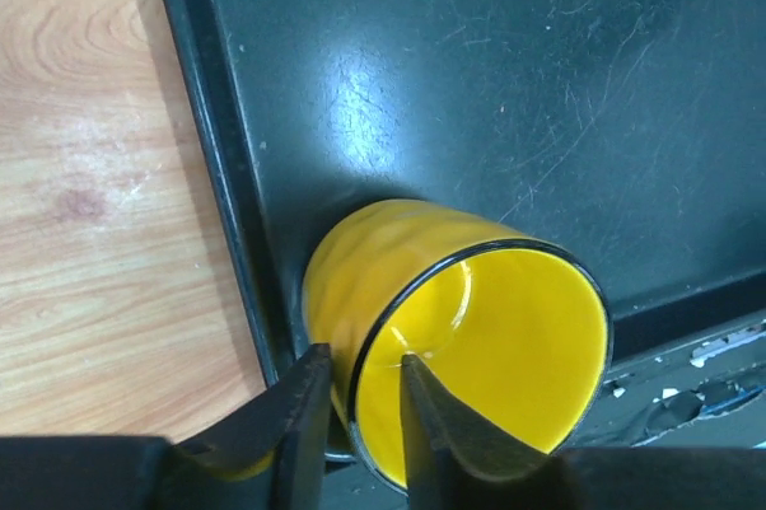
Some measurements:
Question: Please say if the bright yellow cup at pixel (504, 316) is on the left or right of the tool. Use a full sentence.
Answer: The lateral correction needed for the bright yellow cup at pixel (504, 316) is to the right.

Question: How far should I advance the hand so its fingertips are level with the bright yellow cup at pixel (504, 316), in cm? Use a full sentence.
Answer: Along the tool axis, the bright yellow cup at pixel (504, 316) sits beyond the tool tip by 3.6 cm.

